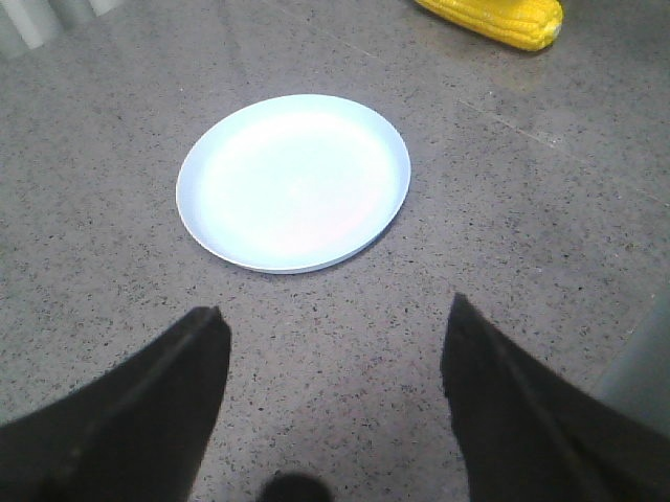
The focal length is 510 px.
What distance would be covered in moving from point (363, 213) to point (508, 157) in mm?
128

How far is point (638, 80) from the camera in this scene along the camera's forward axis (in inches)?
17.80

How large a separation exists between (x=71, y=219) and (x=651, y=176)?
0.454m

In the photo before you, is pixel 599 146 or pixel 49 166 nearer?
pixel 599 146

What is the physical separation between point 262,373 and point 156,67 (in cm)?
36.8

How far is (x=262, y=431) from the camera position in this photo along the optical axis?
0.304 meters

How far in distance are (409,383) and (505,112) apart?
25.6 cm

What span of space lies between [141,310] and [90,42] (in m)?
0.376

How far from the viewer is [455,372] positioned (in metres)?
0.114

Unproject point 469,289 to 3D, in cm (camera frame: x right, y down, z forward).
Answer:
(9.0, 4.1, 34.6)

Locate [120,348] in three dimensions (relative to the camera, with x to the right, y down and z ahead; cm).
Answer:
(-14.4, 8.1, 34.6)

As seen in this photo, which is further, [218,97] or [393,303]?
[218,97]

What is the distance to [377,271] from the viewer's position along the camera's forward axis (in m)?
0.361

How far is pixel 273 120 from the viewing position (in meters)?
0.456

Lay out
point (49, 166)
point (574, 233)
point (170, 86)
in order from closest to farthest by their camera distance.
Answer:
1. point (574, 233)
2. point (49, 166)
3. point (170, 86)

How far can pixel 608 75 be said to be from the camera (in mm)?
459

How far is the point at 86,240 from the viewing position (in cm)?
40.6

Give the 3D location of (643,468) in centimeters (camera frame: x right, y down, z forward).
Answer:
(3.9, 3.0, 6.5)

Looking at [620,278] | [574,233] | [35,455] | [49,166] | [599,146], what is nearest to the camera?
[35,455]

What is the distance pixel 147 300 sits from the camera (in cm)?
36.6

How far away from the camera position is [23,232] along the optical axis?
41.8cm

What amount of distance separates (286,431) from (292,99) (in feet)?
0.917

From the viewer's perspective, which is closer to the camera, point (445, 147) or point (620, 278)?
point (620, 278)
